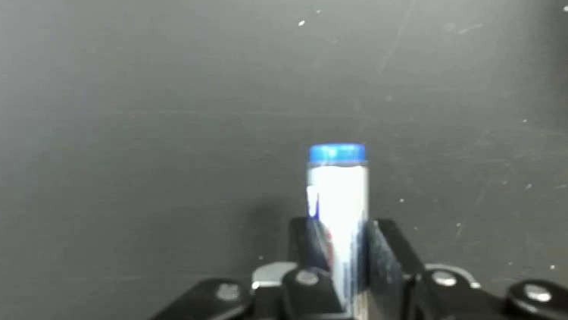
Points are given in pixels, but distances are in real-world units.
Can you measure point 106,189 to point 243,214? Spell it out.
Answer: Fifty-five millimetres
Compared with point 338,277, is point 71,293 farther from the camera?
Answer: Yes
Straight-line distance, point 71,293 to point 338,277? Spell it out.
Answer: One hundred nine millimetres
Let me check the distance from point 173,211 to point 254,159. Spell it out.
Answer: Thirty-nine millimetres
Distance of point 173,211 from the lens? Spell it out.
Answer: Two hundred seventeen millimetres
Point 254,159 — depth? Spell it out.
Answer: Two hundred twenty-five millimetres
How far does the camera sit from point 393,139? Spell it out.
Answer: Two hundred forty millimetres
